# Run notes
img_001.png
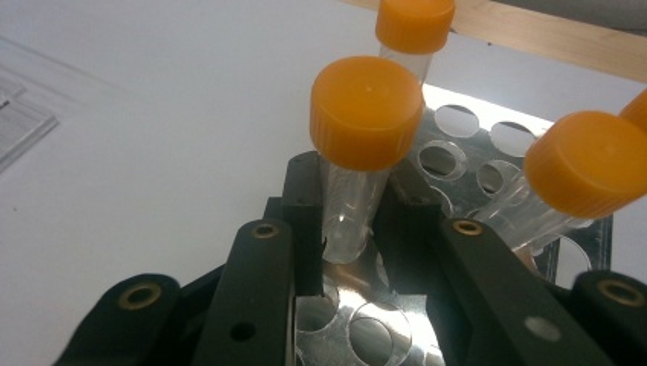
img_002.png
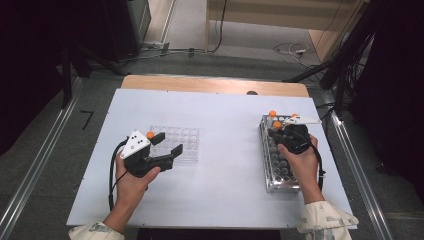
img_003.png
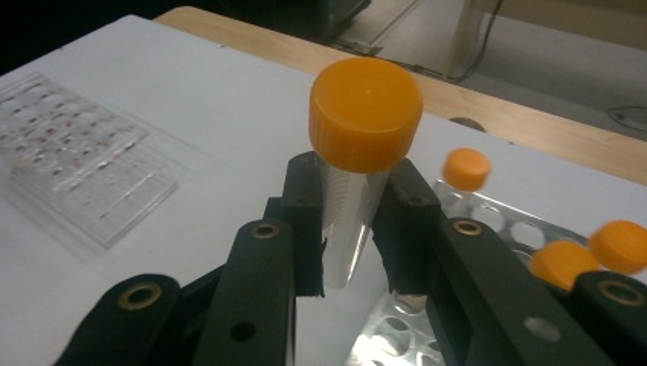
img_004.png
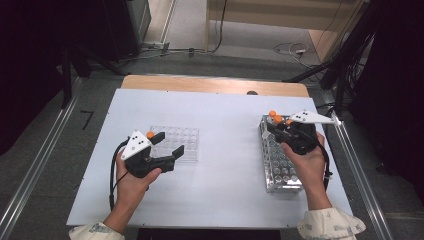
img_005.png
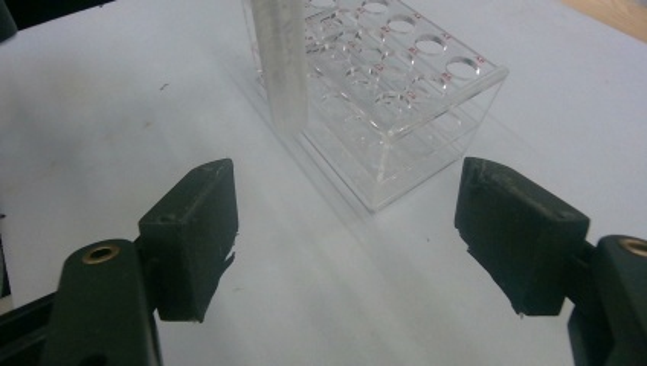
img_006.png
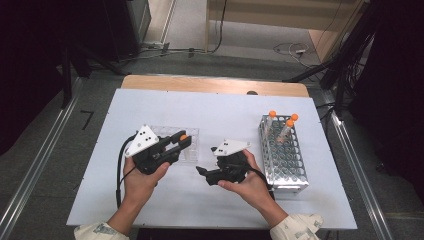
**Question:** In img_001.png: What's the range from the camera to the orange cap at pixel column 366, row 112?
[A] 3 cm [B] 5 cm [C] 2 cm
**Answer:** B

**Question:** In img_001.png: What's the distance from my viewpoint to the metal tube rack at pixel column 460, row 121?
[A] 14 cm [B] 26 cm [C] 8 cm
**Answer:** A

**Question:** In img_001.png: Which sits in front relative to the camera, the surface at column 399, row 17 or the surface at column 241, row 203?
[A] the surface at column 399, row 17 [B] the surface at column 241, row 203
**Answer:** A

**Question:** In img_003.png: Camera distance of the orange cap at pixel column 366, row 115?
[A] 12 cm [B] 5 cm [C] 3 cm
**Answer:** B

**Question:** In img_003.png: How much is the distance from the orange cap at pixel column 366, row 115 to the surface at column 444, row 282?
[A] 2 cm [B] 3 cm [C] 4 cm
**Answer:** C

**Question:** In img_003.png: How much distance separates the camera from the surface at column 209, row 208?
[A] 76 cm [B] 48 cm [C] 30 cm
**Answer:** C

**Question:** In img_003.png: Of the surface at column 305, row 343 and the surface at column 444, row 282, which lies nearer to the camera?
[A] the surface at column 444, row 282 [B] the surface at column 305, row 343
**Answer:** A

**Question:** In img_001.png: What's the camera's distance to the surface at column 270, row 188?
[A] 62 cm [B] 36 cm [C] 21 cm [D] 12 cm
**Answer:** C

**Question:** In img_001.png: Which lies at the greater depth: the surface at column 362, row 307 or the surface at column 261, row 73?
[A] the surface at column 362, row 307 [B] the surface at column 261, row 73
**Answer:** B

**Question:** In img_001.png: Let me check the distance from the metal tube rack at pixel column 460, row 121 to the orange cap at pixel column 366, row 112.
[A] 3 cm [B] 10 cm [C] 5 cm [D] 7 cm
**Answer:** B

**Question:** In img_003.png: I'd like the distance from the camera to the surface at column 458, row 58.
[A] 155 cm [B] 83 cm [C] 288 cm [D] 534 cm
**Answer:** A

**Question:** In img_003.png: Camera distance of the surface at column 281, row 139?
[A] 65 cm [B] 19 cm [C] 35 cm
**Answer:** C

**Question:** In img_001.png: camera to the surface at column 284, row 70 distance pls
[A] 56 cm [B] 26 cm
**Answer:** B

